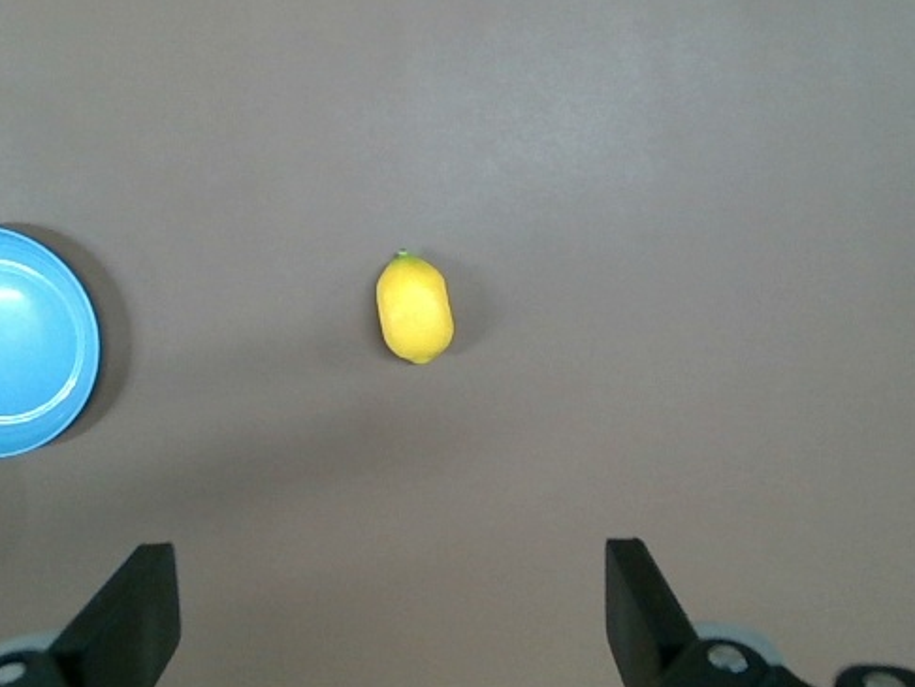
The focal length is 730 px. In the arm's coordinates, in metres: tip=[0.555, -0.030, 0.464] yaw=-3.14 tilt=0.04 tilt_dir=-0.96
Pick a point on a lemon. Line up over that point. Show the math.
Lemon: pixel (413, 300)
Spot straight below the gripper: (433, 316)
Error right in the picture ≈ -0.016 m
Error up in the picture ≈ 0.013 m
Picture right, in the arm's axes = (cos(yaw), sin(yaw)) = (cos(-3.14), sin(-3.14)) = (-1.000, -0.002)
Picture up, in the arm's axes = (-sin(yaw), cos(yaw)) = (0.002, -1.000)
Move = error right × picture right + error up × picture up = -0.016 × (-1.000, -0.002) + 0.013 × (0.002, -1.000) = (0.016, -0.013) m
Target = tip + move = (0.555, -0.030) + (0.016, -0.013) = (0.571, -0.043) m
Distance to move = √(0.016² + (-0.013)²) = 0.021 m
Already lined up (within 0.02 m)? 0.021 ≥ 0.02, so no
